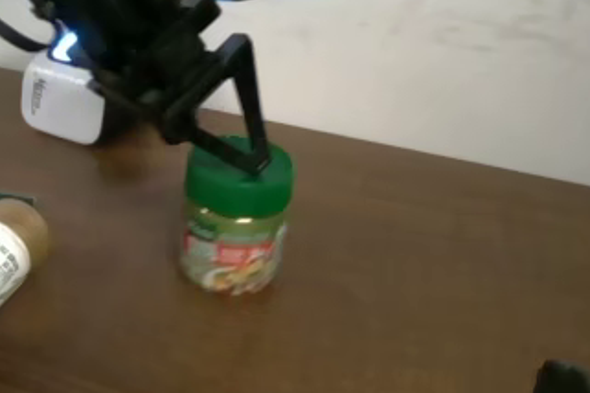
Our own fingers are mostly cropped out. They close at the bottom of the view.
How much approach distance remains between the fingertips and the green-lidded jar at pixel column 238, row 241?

About 23.7 cm along the axis.

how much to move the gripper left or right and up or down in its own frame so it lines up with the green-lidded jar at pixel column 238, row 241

The gripper should go 1.0 cm to the right and 11.5 cm down.

